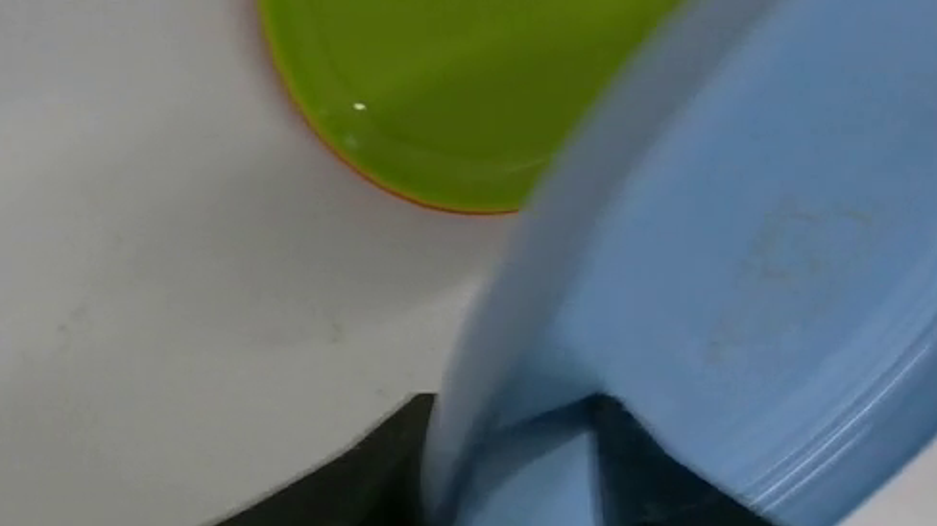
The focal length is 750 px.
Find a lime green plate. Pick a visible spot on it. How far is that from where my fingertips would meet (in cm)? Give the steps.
Where the fingertips would meet: at (509, 411), depth ≈ 14.9 cm
Lime green plate: at (454, 2), depth ≈ 25.3 cm
Forward = object depth − fingertip depth = 25.3 − 14.9 = 10.4 cm
Right of the fingertips ≈ -2.3 cm
Down from the fingertips ≈ -12.7 cm
Total distance = √(forward² + right² + down²) = √(10.4² + (-2.3)² + (-12.7)²) = 16.6 cm
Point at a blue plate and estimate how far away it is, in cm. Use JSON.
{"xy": [861, 169], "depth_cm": 14.5}
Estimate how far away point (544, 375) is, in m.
0.121
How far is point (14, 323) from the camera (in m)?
0.263
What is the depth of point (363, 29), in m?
0.247
